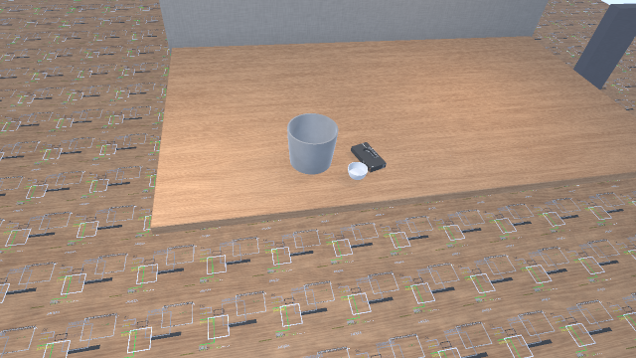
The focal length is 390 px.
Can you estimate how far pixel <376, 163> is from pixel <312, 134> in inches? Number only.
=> 8.1
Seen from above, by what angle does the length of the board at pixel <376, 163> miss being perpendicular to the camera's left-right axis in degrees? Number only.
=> 32
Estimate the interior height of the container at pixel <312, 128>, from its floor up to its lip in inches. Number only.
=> 4.3
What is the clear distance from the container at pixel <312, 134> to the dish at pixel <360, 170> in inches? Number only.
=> 2.0
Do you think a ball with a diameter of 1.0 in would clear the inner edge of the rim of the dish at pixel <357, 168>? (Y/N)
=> Y
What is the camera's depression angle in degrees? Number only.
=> 44
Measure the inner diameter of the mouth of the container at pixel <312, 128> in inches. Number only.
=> 5.2
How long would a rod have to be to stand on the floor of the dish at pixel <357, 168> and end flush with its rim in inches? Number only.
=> 0.8
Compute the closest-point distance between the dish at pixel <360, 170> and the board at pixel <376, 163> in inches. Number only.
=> 0.5
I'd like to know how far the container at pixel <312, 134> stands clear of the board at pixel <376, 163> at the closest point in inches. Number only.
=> 2.7
